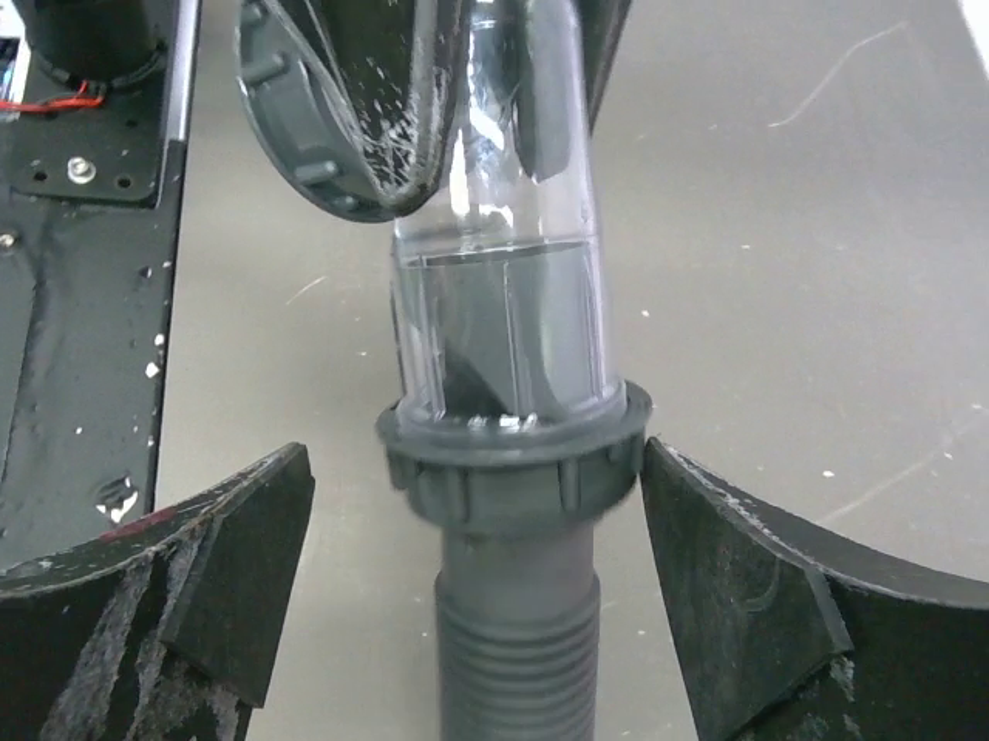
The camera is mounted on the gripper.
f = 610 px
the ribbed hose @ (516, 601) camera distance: 14.1cm
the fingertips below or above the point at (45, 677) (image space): above
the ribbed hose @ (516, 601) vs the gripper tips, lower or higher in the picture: lower
